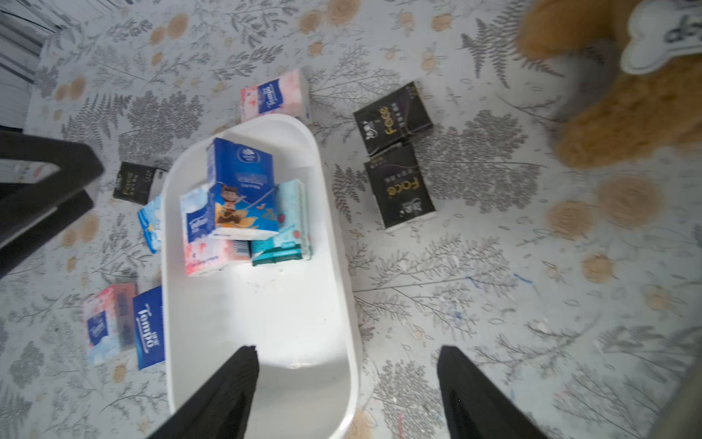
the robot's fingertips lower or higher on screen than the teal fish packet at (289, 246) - Lower.
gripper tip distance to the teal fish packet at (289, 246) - 5.7 in.
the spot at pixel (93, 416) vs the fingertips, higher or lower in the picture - Lower.
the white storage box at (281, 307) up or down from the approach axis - Down.
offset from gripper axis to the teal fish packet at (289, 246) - Left 2.2 in, down 1.3 in.
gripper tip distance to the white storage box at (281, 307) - 6.7 in.
